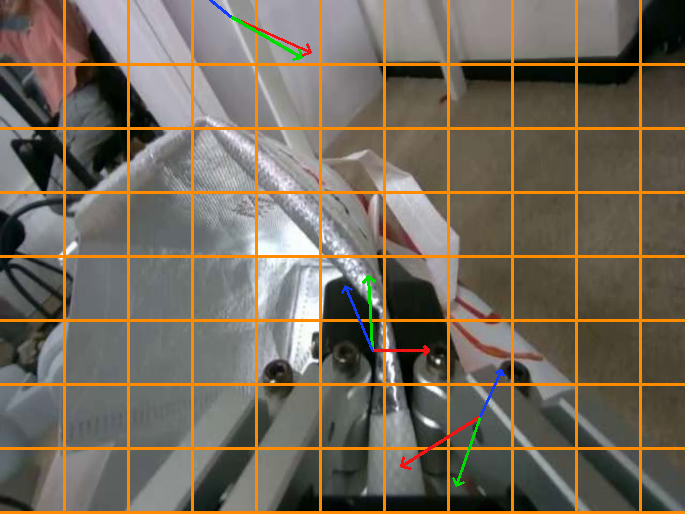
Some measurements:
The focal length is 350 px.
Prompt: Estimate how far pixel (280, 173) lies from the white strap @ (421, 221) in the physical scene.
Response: About 11.0 cm.

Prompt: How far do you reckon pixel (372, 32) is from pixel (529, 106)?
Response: About 74.0 cm.

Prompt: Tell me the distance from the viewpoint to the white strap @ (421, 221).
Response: About 21.0 cm.

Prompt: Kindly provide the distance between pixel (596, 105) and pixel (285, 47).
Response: About 95.5 cm.

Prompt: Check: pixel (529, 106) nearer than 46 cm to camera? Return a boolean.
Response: False

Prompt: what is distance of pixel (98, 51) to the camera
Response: About 171.7 cm.

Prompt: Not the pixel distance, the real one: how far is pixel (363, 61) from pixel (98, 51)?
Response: About 135.6 cm.

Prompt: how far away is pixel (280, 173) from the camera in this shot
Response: About 12.6 cm.

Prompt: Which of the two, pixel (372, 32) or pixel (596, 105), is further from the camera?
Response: Pixel (372, 32).

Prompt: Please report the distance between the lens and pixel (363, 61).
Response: About 139.1 cm.

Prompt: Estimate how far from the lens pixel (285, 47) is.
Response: About 123.2 cm.

